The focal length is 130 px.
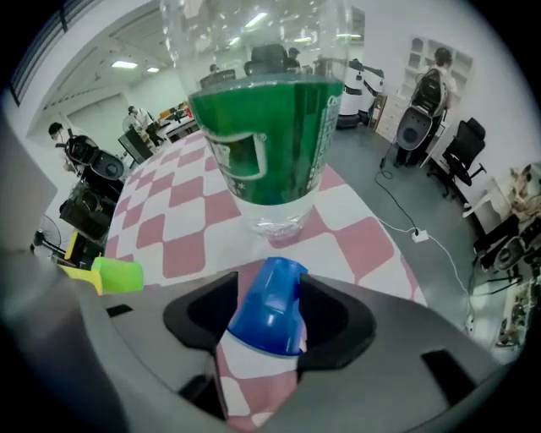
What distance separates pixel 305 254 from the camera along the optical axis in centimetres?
15.8

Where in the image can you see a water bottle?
(263, 127)

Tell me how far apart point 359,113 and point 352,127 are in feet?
1.113

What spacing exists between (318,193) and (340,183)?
2.03 inches

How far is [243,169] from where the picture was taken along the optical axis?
6.9 centimetres

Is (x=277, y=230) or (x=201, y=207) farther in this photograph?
(x=201, y=207)

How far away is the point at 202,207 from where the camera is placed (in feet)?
0.704

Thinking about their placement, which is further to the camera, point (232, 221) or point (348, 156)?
point (348, 156)

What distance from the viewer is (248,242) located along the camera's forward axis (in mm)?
174

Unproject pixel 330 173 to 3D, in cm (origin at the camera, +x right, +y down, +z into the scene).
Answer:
(12.0, -7.5, 22.7)

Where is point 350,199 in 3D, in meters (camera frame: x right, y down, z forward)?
(0.140, -0.023, 0.194)

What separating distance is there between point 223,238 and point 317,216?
0.468 ft

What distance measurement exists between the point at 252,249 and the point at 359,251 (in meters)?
0.149

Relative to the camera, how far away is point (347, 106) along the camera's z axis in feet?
4.601

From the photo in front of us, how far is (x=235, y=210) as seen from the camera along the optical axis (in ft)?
0.670

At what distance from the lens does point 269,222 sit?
0.388 ft

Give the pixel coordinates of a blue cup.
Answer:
(270, 315)

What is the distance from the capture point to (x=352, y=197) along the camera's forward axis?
0.642ft

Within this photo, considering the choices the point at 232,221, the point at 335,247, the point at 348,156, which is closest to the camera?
the point at 335,247
